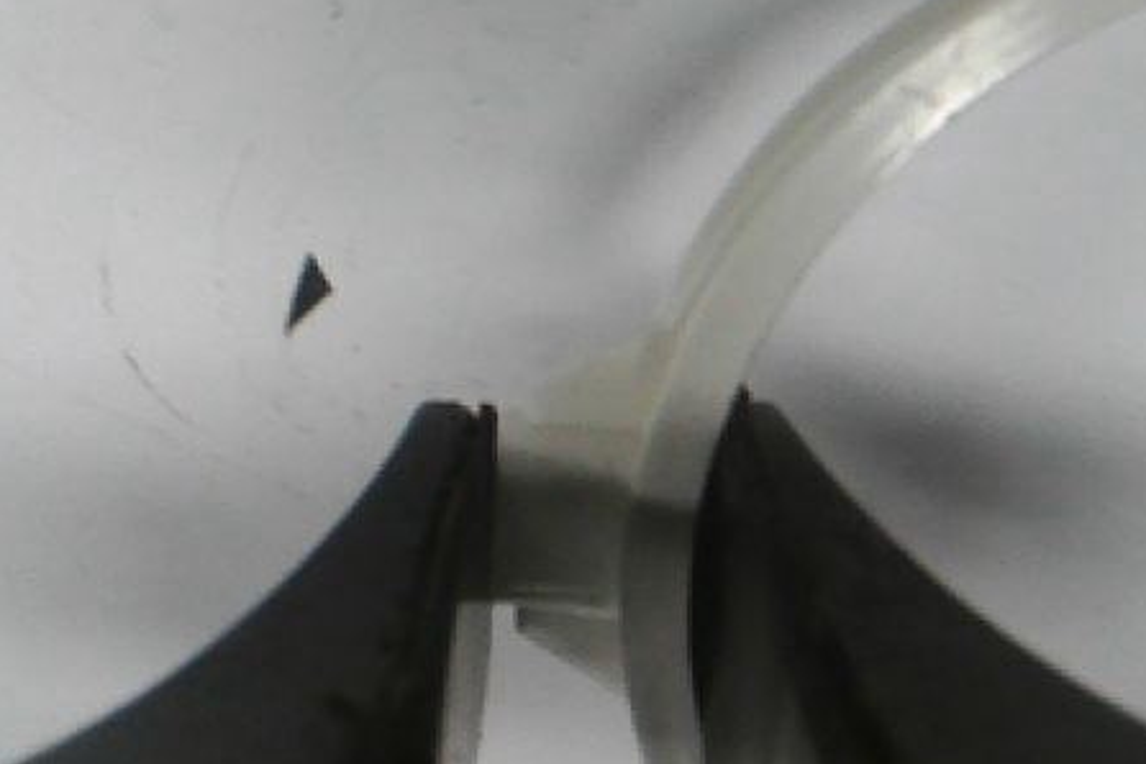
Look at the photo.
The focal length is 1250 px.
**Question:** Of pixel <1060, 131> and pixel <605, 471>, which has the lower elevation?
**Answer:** Pixel <1060, 131>.

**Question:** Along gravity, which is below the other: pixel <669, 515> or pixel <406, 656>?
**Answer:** Pixel <669, 515>.

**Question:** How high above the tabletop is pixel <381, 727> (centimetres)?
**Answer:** 9.3 cm.

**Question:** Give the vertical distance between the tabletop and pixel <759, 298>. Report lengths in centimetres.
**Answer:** 5.0 cm.

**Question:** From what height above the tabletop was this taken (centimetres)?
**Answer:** 15.5 cm.

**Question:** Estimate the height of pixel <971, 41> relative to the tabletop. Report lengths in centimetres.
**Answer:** 5.1 cm.

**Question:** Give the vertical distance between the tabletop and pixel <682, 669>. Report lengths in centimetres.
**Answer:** 4.8 cm.

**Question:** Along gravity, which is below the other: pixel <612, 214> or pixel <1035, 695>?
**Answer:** Pixel <612, 214>.

